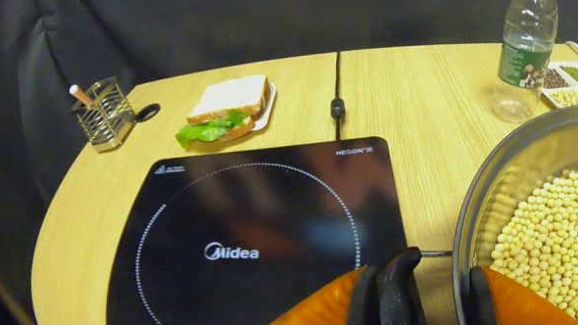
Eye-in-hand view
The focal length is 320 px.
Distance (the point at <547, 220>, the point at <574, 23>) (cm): 64.1
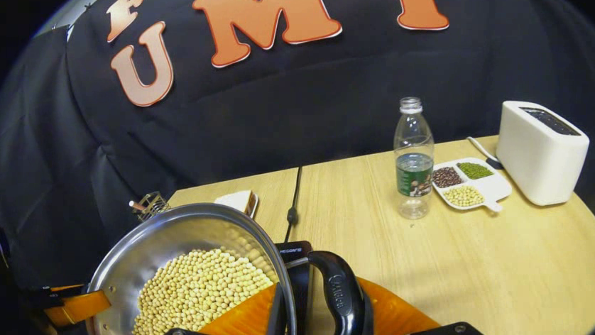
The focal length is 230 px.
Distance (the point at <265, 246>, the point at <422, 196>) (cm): 27.0
